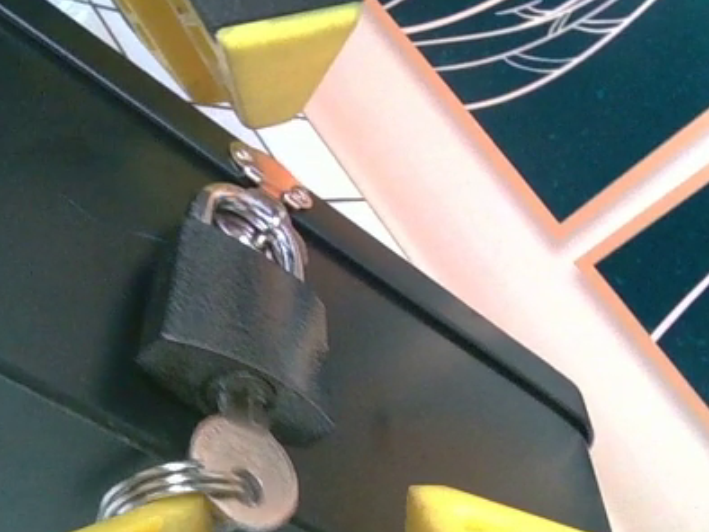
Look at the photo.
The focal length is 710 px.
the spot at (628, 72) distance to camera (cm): 57.8
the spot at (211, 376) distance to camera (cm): 10.5
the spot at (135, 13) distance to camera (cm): 20.5
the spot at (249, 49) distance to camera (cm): 15.3
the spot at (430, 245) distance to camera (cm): 66.2
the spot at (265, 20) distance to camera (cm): 15.2
